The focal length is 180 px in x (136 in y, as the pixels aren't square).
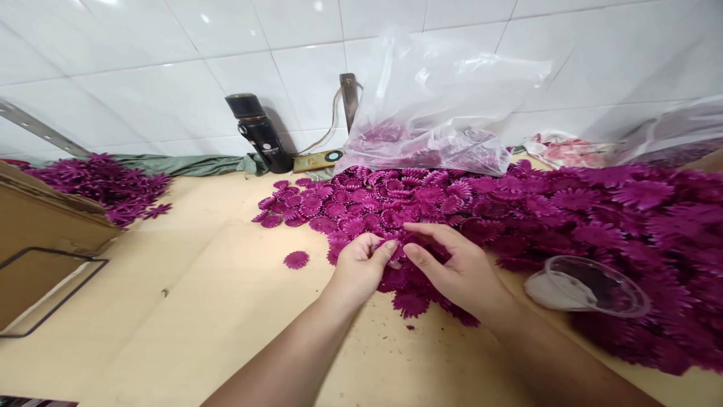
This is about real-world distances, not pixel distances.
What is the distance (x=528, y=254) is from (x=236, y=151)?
78.8cm

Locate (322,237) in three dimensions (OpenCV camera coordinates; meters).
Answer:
(-0.062, 0.082, 0.326)

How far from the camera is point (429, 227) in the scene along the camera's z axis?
0.198m

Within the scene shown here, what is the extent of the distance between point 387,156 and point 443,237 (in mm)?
233

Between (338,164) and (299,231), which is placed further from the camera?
(338,164)

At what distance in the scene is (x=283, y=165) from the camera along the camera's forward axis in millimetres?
512

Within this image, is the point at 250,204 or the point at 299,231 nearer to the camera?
the point at 299,231

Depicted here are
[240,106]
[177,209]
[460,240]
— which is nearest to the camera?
[460,240]

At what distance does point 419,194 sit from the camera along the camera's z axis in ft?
1.045

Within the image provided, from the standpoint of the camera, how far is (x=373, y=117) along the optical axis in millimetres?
348

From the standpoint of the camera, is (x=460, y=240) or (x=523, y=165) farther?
(x=523, y=165)

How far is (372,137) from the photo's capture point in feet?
1.217

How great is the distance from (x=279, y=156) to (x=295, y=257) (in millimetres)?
369

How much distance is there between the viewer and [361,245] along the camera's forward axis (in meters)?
0.206

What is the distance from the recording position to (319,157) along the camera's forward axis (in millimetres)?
526

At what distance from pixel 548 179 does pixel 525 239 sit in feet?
0.433

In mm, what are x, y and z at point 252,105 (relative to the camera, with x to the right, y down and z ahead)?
(-224, -282, 383)

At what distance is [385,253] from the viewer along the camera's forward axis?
0.196 meters

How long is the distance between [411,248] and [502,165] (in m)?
0.277

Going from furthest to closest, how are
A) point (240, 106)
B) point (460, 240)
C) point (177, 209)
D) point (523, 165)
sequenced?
point (177, 209) → point (240, 106) → point (523, 165) → point (460, 240)

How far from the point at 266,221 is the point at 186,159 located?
1.563 feet

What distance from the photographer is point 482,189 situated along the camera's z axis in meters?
0.289

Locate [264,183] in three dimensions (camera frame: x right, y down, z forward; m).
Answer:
(-0.259, -0.078, 0.507)
